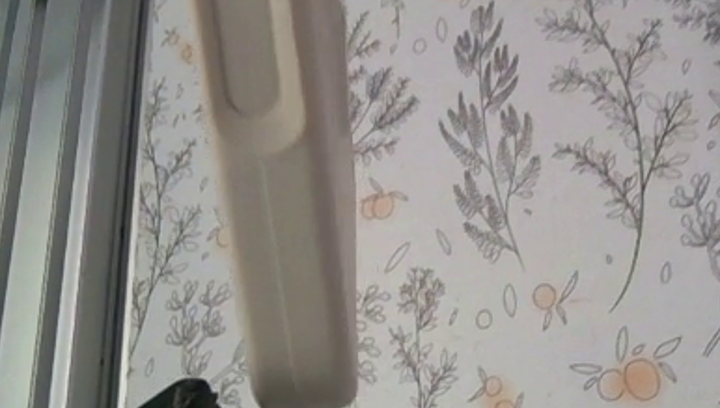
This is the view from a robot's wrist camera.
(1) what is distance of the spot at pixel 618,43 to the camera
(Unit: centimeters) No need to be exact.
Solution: 29 centimeters
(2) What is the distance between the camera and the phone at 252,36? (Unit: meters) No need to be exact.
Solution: 0.08 meters
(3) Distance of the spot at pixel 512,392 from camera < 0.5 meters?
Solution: yes
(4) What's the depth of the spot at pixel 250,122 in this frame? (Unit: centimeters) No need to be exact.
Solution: 8 centimeters
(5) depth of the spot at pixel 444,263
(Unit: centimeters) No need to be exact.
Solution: 29 centimeters
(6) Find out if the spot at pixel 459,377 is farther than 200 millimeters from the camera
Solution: yes
